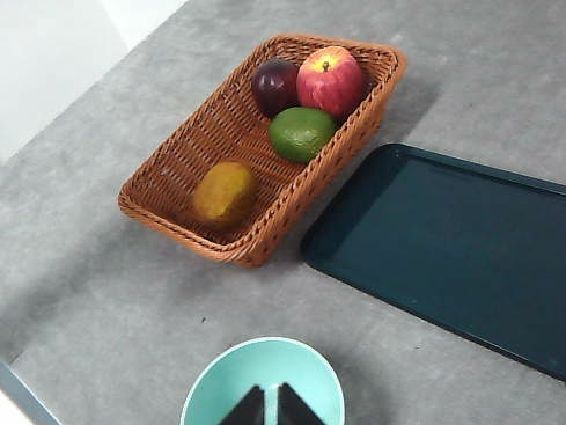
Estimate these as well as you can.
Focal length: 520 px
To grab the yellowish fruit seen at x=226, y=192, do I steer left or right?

left

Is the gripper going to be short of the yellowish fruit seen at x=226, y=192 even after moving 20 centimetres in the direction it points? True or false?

true

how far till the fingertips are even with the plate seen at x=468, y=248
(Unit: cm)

31.5 centimetres

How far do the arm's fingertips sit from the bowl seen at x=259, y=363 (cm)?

28.4 centimetres

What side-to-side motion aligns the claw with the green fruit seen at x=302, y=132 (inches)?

right 1.3 inches

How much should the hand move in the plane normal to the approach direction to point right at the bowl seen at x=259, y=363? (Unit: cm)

left 0.7 centimetres, down 13.7 centimetres

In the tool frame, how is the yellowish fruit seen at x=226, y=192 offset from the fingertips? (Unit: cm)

left 4.1 centimetres, down 3.5 centimetres, forward 39.4 centimetres

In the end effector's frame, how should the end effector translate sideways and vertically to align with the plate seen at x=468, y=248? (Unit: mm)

right 168 millimetres, down 65 millimetres

